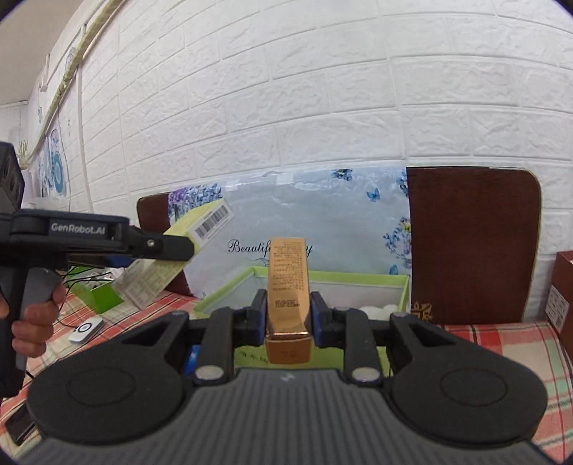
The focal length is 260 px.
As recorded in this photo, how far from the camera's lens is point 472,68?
0.254 metres

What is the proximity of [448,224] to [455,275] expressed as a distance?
0.079 m

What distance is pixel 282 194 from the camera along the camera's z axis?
42.1 cm

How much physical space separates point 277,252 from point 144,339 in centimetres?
9.6

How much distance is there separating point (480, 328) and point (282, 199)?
1.244ft

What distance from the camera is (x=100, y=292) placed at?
543mm

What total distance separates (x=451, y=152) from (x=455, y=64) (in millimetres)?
135

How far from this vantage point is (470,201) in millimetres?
298

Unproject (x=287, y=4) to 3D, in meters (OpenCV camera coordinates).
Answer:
(0.002, -0.394, 0.335)

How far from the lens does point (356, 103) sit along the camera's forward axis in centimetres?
35.2

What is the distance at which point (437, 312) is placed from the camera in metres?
0.357

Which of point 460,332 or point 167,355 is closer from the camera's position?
point 167,355

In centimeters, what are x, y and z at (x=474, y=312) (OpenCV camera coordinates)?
(29.3, 12.7, 32.7)

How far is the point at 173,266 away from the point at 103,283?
0.576 m

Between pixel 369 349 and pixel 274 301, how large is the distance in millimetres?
67

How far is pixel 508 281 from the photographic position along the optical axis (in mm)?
290

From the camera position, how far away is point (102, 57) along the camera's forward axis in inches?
23.16

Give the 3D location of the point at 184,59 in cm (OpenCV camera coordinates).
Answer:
(-22.0, -37.2, 45.5)

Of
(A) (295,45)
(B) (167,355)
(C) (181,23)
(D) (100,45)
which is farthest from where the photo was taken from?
(D) (100,45)

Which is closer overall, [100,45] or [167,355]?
[167,355]

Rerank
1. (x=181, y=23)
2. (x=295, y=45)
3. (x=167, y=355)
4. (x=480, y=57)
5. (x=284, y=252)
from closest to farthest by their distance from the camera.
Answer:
(x=167, y=355), (x=284, y=252), (x=480, y=57), (x=295, y=45), (x=181, y=23)

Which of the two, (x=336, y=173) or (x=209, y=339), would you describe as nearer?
(x=209, y=339)

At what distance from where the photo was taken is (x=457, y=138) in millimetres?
301
